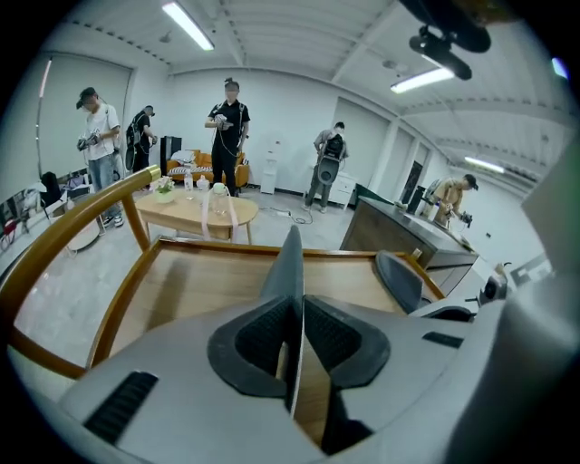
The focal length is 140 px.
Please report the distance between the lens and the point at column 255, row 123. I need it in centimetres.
around 239.2 cm
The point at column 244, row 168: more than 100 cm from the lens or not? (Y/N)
Y
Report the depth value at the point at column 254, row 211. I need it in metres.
around 0.937 m
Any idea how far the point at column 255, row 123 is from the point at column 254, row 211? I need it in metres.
around 2.610 m
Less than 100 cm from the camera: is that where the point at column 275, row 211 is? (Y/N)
N
